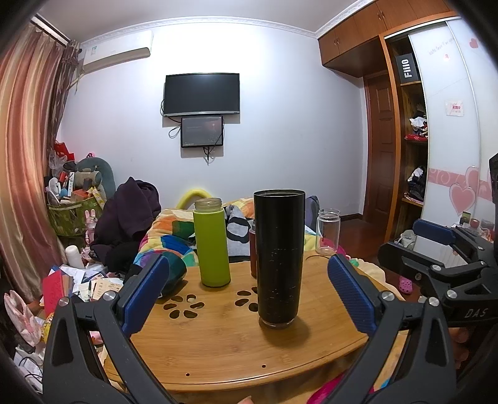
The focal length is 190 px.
Please work out how wide the green bottle is. (in m)
Around 0.059 meters
Say how far the green bottle seen at (208, 213) is from the tall black cup seen at (279, 209). (in m)
Around 0.172 meters
ok so the green bottle and the tall black cup seen at (279, 209), which one is further away from the camera in this shot
The green bottle
